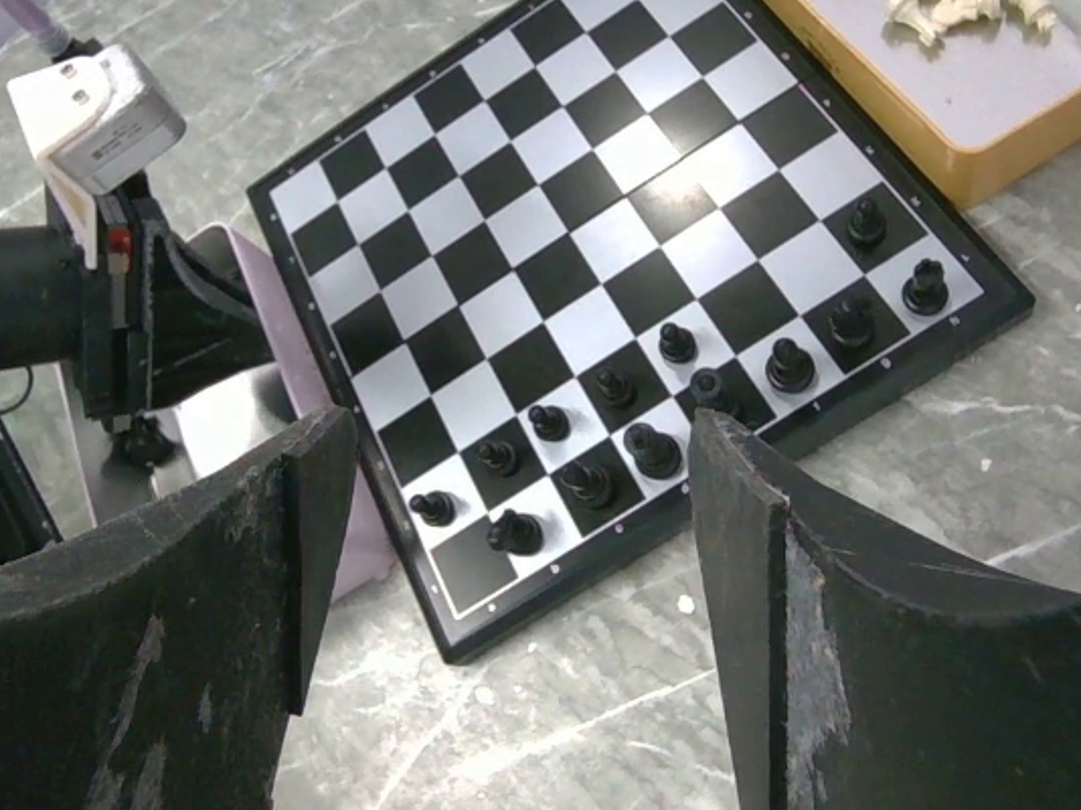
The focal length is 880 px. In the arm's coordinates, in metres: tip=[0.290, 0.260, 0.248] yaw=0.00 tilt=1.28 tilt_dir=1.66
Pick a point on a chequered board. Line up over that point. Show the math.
Chequered board: at (600, 183)
Going straight down, the gripper lands at: (713, 575)
Offset right in the picture ≈ -0.039 m
Offset up in the picture ≈ 0.182 m
Picture right, in the arm's axes = (cos(yaw), sin(yaw)) = (cos(0.00), sin(0.00)) = (1.000, 0.000)
Picture up, in the arm's axes = (-sin(yaw), cos(yaw)) = (0.000, 1.000)
Move = offset right · picture right + offset up · picture up = -0.039 · (1.000, 0.000) + 0.182 · (0.000, 1.000) = (-0.039, 0.182) m
New position = tip + move = (0.290, 0.260) + (-0.039, 0.182) = (0.251, 0.442) m
Length of the move = √((-0.039)² + 0.182²) = 0.186 m
Lined up already (within 0.02 m)? 0.186 ≥ 0.02, so no
